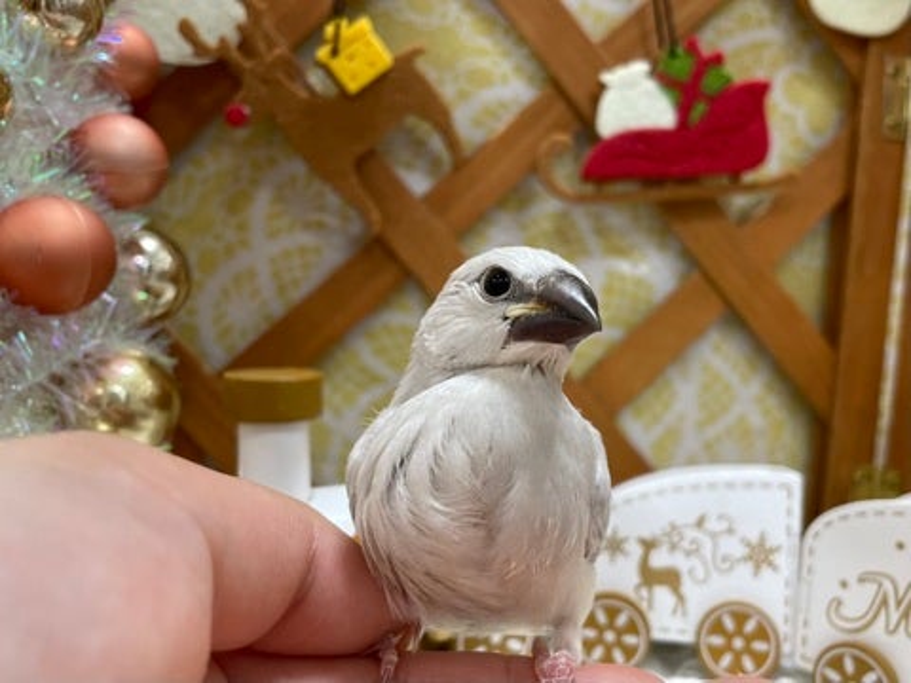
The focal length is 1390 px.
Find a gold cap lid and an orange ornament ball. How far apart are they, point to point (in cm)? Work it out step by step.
Gold cap lid: pixel (274, 393), depth ≈ 41.8 cm
Orange ornament ball: pixel (122, 158), depth ≈ 40.2 cm
Gap across the image ≈ 8.0 cm
Depth gap = 41.8 − 40.2 = 1.6 cm
Total distance = √(gap across the image² + depth gap²) = √(8.0² + 1.6²) = 8.2 cm
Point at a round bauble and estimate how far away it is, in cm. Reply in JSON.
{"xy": [130, 399], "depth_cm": 40.7}
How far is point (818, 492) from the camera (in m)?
0.509
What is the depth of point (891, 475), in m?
0.494
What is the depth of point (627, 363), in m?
0.498
